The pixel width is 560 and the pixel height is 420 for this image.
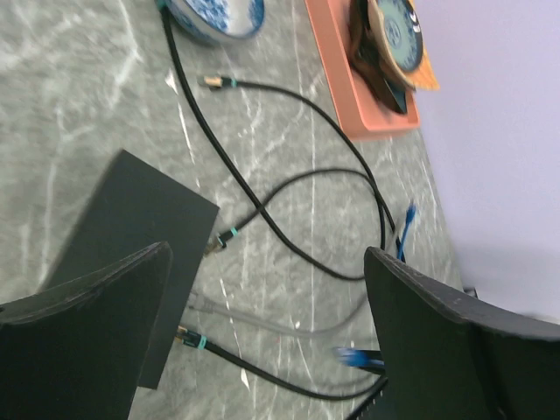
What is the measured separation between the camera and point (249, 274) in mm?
359

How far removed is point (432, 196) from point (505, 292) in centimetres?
26.7

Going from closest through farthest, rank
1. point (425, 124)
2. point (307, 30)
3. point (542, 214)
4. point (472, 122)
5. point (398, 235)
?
1. point (307, 30)
2. point (398, 235)
3. point (542, 214)
4. point (472, 122)
5. point (425, 124)

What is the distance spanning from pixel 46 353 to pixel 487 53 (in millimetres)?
852

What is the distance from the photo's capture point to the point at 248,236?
36.8cm

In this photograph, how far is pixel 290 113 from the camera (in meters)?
0.46

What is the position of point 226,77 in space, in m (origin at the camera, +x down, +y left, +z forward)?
(-0.147, 0.057, 0.373)

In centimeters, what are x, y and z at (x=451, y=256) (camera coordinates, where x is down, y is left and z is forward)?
(9.6, -37.4, 73.6)

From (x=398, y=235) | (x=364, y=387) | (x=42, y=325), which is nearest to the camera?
(x=42, y=325)

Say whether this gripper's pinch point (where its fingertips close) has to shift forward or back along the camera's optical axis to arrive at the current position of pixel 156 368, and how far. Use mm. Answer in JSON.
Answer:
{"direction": "forward", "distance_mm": 104}

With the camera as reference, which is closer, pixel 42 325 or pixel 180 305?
pixel 42 325

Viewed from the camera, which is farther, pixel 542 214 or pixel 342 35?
pixel 542 214

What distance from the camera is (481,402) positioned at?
0.07 meters

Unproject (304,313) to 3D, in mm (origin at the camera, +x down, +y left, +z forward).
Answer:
(119, -31, 402)

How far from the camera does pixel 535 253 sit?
688 millimetres

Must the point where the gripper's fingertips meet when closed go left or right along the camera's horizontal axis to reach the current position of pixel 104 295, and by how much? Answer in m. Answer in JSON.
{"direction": "left", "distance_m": 0.043}

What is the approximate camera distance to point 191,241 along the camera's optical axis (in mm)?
293

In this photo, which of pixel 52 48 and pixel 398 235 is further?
pixel 398 235

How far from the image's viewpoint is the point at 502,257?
2.398 feet

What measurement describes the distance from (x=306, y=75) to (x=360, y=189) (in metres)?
0.19

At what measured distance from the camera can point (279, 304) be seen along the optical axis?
37.8 centimetres

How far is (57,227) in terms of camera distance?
9.79 inches

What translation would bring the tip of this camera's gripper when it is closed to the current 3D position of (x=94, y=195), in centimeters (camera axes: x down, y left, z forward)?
(-3.0, 13.0, 10.0)

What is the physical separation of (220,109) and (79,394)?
1.088 feet

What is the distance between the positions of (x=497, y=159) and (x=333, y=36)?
17.60 inches

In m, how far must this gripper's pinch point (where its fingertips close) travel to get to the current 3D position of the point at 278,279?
0.24

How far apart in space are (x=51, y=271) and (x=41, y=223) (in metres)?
0.04
